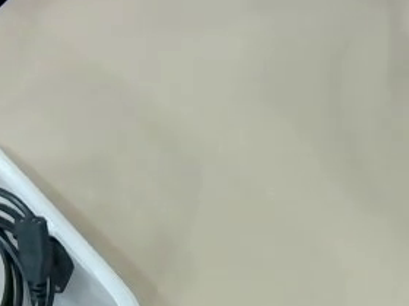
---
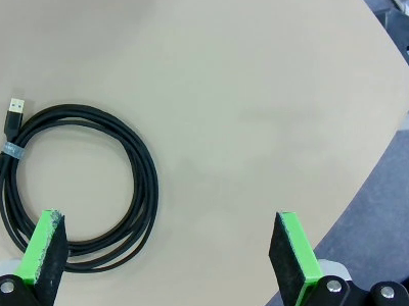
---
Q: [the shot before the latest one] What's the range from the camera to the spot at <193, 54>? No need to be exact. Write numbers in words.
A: fifty centimetres
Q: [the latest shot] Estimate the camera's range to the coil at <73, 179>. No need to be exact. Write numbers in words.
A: thirty-four centimetres
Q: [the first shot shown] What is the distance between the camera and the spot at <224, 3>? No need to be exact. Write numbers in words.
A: fifty-two centimetres
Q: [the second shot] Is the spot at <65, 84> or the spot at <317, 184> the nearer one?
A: the spot at <65, 84>
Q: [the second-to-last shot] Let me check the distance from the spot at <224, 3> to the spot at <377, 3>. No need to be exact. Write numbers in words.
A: sixteen centimetres
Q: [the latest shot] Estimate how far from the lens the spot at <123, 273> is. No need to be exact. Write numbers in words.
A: thirty-five centimetres
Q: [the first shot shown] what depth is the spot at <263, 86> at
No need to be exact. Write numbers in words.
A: forty-nine centimetres
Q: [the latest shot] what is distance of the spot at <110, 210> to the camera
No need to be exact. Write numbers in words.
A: thirty-five centimetres
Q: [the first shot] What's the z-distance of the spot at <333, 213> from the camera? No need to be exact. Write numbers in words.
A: forty-four centimetres
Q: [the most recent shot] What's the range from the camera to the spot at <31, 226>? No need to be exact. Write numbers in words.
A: thirty-one centimetres
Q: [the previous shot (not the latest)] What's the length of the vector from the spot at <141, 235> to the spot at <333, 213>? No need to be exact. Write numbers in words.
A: seventeen centimetres
